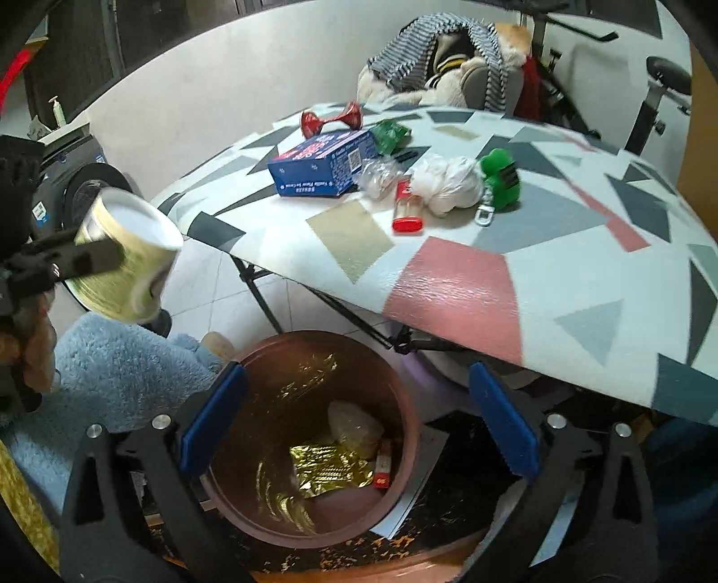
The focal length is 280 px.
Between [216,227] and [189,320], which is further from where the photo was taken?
[189,320]

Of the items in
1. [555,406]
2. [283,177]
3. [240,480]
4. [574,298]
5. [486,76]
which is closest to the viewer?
[574,298]

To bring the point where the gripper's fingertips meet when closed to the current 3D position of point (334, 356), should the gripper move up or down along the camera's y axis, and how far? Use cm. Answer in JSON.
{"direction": "down", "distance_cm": 5.5}

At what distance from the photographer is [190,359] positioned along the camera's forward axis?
419 mm

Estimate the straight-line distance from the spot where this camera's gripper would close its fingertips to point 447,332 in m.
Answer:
0.052

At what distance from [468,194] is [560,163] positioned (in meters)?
0.224

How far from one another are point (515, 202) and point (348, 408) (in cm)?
38.1

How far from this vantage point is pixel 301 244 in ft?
0.689

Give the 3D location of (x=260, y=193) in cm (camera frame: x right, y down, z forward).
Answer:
(-11.6, -11.0, 29.6)

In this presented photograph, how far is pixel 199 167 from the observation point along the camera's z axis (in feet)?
1.563

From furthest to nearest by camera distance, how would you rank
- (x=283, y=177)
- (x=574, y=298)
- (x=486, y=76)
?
(x=486, y=76), (x=283, y=177), (x=574, y=298)

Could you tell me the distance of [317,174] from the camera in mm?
234

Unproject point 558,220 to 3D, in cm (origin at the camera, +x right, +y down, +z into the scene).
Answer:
(16.6, -5.6, 18.2)

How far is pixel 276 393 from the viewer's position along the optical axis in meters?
0.401

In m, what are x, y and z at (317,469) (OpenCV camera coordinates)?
(-0.074, 0.328, 0.413)

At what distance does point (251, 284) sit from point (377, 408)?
385 mm

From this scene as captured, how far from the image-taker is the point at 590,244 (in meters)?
0.158

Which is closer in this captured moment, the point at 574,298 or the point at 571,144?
the point at 574,298

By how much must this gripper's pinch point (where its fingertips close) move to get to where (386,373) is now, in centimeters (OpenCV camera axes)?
(2.8, 5.8, 16.1)

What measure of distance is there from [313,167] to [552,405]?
0.495 m

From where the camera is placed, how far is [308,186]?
9.81 inches

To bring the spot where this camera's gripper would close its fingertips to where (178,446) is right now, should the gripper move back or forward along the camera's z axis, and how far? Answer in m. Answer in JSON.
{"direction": "back", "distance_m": 0.073}

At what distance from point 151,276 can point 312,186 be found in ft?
0.555

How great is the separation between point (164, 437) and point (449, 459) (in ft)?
1.747

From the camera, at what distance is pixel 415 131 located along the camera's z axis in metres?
0.385

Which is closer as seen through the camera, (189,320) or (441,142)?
(441,142)

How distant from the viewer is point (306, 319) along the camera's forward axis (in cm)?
80.7
